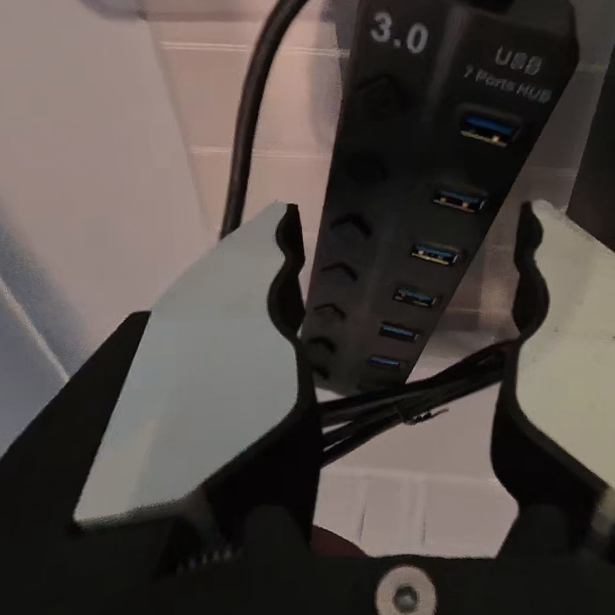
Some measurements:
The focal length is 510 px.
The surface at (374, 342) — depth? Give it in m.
I'd say 0.180m.
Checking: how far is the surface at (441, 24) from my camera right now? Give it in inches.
About 3.5in from the camera.
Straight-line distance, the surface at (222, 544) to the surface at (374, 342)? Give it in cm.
It comes to 11.3cm.
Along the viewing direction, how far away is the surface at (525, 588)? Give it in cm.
That's 5.0cm.
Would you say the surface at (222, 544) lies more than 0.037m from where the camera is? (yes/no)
yes
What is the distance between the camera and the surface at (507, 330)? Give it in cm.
About 20.6cm from the camera.
